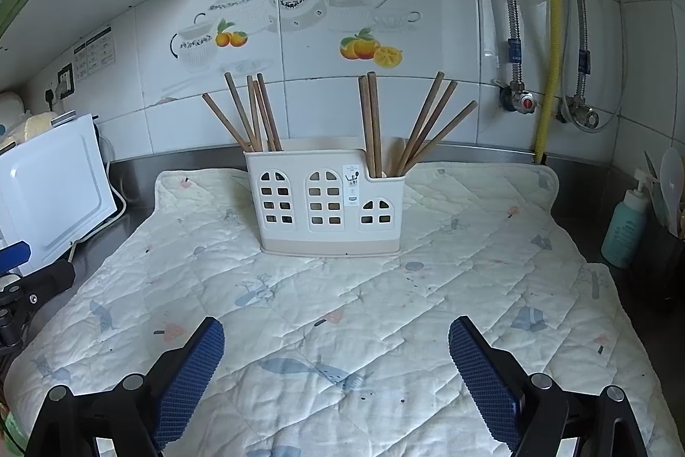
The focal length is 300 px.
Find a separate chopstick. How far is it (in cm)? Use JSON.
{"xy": [423, 151], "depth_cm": 31.6}
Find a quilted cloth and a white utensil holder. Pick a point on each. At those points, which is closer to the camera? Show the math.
Quilted cloth: pixel (336, 423), depth ≈ 20.3 cm
White utensil holder: pixel (317, 202), depth ≈ 36.3 cm
Comparison: 20.3 < 36.3
Answer: quilted cloth
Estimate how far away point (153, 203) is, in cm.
61.7
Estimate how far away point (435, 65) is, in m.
0.41
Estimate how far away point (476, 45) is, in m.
0.38
